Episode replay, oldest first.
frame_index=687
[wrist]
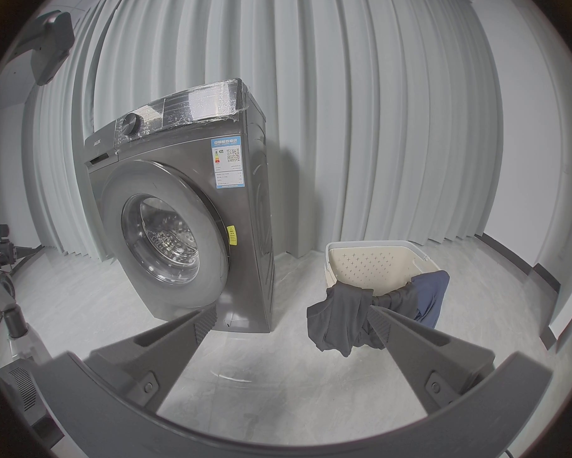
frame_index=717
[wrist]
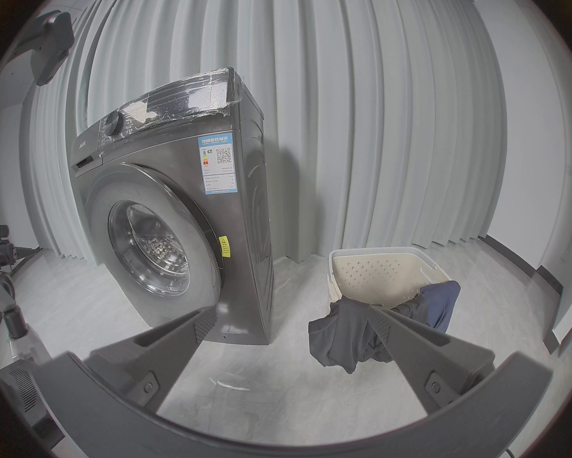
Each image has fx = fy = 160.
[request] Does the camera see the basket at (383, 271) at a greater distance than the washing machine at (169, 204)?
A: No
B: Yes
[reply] B
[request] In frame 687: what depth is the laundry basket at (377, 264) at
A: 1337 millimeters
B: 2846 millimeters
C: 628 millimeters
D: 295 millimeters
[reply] C
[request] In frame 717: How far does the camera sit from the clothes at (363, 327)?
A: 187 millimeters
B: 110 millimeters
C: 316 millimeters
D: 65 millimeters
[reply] C
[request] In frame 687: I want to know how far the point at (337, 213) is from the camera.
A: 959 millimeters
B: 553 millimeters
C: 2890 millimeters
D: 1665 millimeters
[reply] A
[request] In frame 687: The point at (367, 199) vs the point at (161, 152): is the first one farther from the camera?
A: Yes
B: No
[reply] A
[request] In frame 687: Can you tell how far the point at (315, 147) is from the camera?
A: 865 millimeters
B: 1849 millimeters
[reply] A
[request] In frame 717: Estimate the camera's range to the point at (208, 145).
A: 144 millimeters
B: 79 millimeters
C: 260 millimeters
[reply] C
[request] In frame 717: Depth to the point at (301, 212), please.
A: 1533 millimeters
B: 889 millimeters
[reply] B
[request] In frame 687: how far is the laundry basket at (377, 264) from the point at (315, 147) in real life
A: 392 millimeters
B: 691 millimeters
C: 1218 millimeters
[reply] B
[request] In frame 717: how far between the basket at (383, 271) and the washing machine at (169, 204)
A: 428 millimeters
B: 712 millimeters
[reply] B
